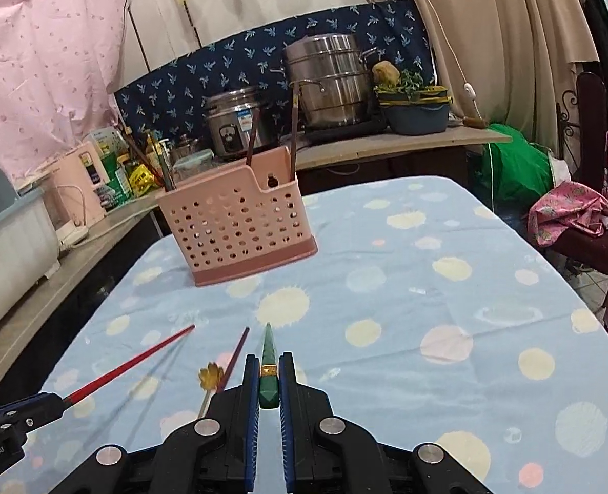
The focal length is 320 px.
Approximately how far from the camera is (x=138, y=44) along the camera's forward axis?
3.950ft

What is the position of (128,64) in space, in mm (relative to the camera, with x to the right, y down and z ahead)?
(-842, -965, 1243)

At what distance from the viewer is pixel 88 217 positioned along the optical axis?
787 mm

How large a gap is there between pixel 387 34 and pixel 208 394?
1426 mm

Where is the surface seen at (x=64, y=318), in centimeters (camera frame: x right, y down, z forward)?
(-65.0, 17.8, 66.9)

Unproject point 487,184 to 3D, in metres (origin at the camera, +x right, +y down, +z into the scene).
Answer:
(0.645, -0.233, 0.968)

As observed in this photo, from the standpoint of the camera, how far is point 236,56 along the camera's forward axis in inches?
46.75

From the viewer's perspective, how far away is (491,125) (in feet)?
3.70

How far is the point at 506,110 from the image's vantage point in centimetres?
114.8

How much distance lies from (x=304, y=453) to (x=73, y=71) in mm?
1502

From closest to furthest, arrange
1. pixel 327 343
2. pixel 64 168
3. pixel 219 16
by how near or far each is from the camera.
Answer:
pixel 327 343 → pixel 64 168 → pixel 219 16

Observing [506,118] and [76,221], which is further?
[506,118]

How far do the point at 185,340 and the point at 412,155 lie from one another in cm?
84.6

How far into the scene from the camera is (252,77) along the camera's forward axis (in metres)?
1.24

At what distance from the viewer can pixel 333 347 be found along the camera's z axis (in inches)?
11.08

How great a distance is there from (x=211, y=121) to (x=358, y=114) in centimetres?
52.3

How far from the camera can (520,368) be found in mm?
200

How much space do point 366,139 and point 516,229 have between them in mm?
648

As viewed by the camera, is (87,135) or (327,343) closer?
(327,343)

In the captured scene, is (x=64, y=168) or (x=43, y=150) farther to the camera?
(x=43, y=150)

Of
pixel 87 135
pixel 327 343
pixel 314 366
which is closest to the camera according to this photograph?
pixel 314 366

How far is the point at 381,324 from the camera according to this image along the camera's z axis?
0.29m

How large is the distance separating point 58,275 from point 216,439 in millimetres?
640
